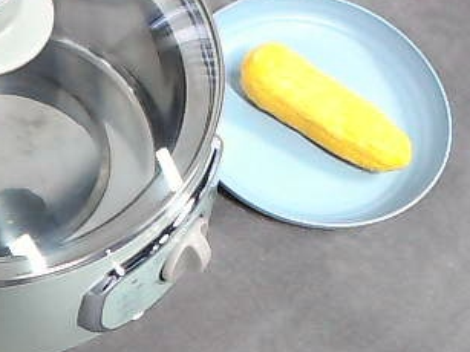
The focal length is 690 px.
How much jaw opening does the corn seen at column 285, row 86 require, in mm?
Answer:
Approx. 44 mm
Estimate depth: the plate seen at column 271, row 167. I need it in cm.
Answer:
Approx. 49.0 cm
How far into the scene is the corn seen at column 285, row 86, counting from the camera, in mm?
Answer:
Approx. 488 mm
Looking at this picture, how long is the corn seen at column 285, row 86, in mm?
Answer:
Approx. 134 mm
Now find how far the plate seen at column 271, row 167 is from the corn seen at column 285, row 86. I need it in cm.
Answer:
Approx. 5.7 cm
